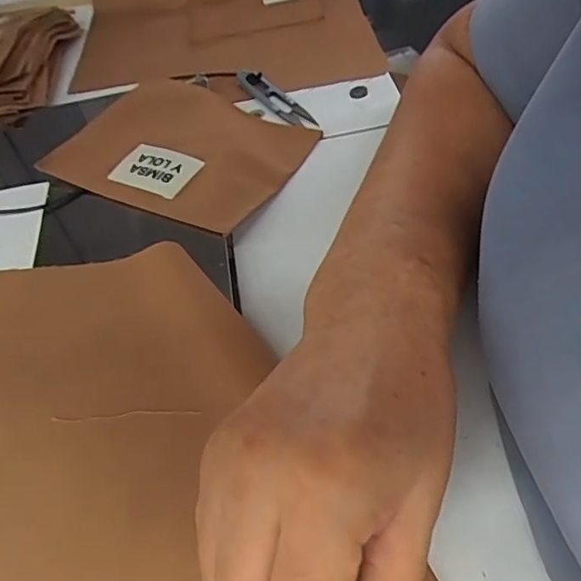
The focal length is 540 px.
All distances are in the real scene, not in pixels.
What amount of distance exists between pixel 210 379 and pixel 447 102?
18.9 cm

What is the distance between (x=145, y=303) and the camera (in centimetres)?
30.7

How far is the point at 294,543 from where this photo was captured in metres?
0.15

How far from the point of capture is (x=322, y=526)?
0.14m

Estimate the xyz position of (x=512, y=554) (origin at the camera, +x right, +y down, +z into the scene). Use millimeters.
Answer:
(94, 111, 227)

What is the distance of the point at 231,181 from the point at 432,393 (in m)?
0.24

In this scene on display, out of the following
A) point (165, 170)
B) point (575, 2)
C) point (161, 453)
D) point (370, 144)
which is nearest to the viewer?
point (161, 453)

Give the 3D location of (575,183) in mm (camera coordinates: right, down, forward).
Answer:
(98, -37, 185)

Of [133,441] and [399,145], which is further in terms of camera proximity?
[399,145]

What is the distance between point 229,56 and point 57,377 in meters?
0.41

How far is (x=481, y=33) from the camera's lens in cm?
28.8

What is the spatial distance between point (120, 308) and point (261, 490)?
18.3 centimetres

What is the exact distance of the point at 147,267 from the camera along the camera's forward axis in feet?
1.05

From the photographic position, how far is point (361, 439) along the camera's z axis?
156 millimetres

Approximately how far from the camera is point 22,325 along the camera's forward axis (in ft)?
1.01

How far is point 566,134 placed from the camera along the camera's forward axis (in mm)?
191

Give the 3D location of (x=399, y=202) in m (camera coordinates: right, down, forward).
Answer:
(0.049, -0.040, 0.245)

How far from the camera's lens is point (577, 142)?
18.8 centimetres

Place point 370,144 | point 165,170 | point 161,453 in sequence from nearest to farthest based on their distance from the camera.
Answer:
point 161,453
point 165,170
point 370,144

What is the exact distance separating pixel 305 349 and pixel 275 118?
29.8cm

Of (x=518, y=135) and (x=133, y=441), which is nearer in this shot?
(x=518, y=135)

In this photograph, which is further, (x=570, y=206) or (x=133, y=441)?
(x=133, y=441)

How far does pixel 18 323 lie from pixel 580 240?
11.25 inches
